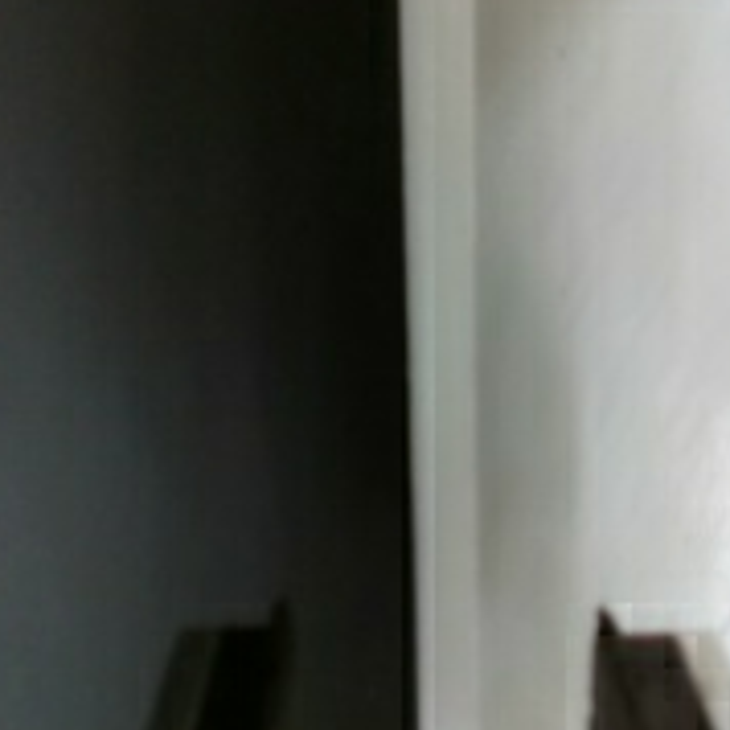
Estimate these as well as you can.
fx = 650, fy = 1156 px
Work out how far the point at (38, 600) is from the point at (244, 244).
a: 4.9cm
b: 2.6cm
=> a: 4.9cm
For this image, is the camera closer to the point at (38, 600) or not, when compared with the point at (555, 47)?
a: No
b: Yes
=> a: No
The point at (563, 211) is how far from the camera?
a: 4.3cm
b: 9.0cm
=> b: 9.0cm
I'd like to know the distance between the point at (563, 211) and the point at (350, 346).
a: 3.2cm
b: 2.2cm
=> a: 3.2cm
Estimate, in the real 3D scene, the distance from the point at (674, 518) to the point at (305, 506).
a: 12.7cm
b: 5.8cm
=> b: 5.8cm
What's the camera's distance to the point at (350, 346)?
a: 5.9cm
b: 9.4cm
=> b: 9.4cm
